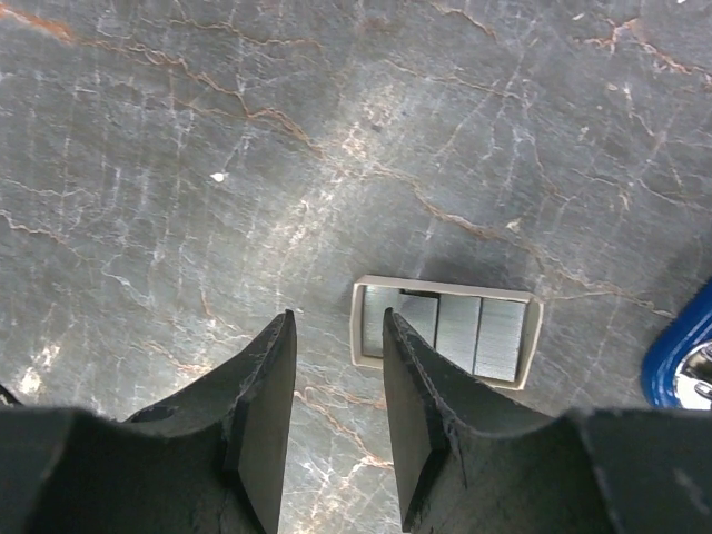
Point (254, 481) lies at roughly 79 millimetres from the camera.
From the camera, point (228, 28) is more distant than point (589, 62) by 25 millimetres.
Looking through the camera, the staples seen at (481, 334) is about 153 millimetres away.
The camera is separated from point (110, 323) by 206 millimetres.
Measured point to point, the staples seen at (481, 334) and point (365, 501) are 89 millimetres apart.
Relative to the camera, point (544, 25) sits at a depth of 140 millimetres.
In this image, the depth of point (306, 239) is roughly 174 millimetres.
